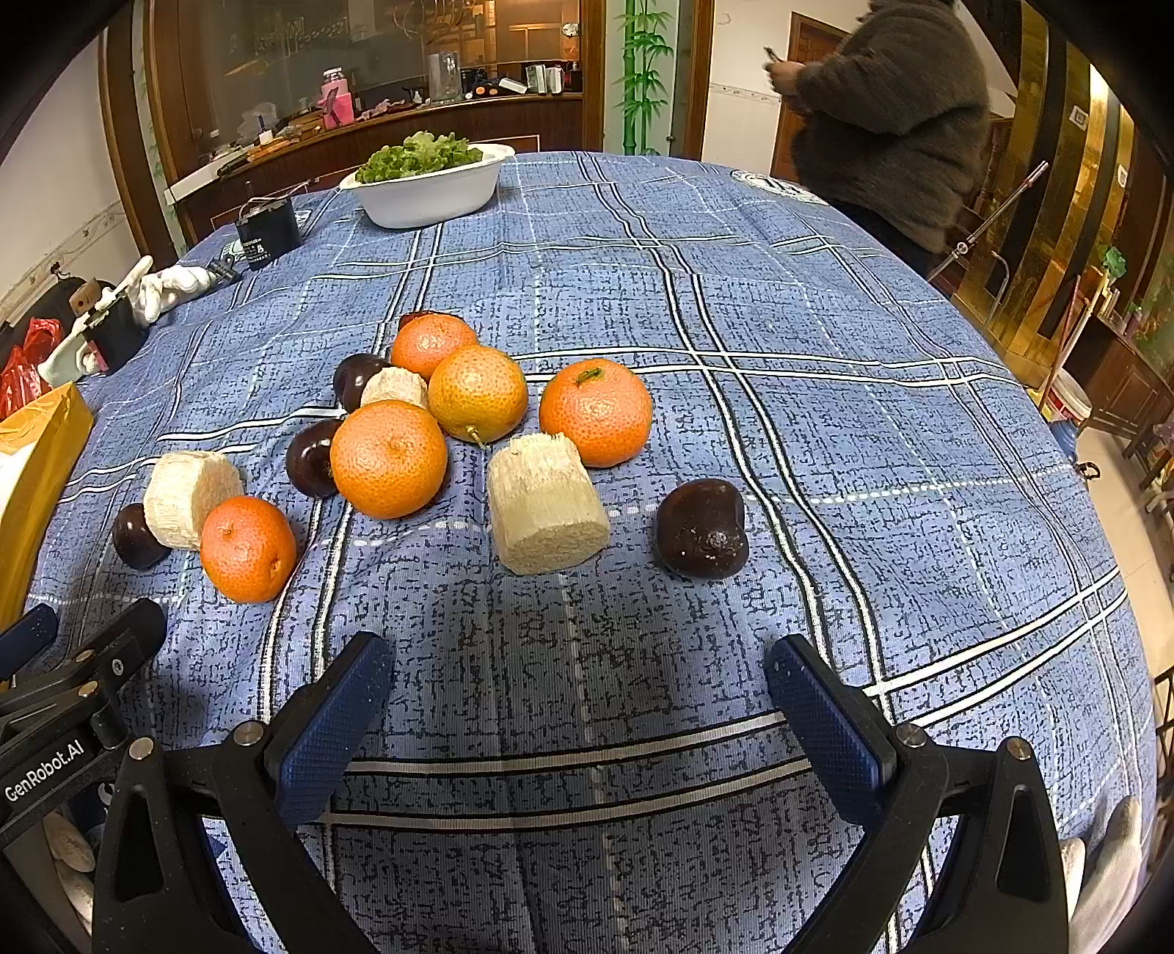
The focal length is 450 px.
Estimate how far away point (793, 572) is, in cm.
12.4
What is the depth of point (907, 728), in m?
0.06
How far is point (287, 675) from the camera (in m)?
0.10
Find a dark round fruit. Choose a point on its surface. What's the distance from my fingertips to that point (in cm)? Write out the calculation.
Where the fingertips would meet: at (583, 630), depth: about 12.9 cm
Dark round fruit: at (698, 534), depth: about 11.2 cm
Forward = object depth - fingertip depth = 11.2 - 12.9 = -1.7 cm
Right of the fingertips: about 2.9 cm
Down from the fingertips: about -2.9 cm
Distance = sqrt(forward^2 + right^2 + down^2) = sqrt((-1.7)^2 + 2.9^2 + (-2.9)^2) = 4.4 cm
